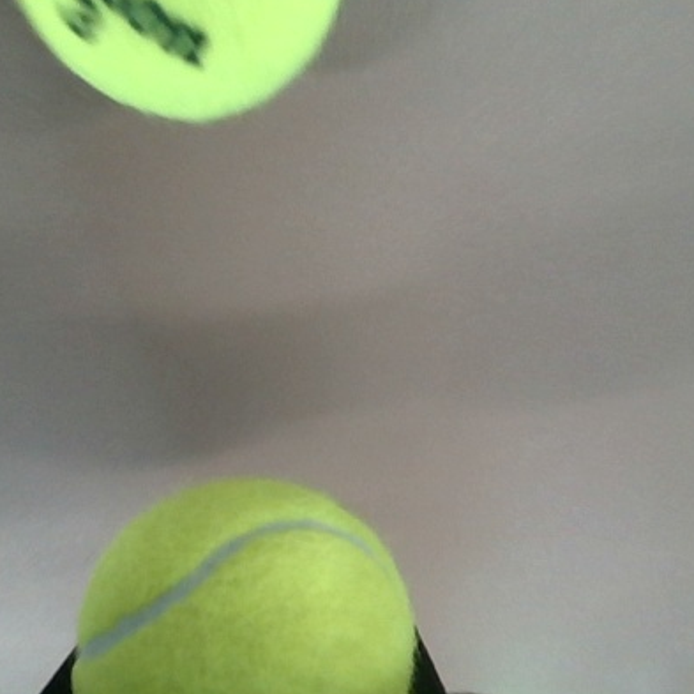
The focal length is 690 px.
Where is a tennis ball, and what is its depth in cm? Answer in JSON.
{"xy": [244, 664], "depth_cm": 10.0}
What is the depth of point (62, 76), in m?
0.173
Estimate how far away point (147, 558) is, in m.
0.113
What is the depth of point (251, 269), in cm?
20.9
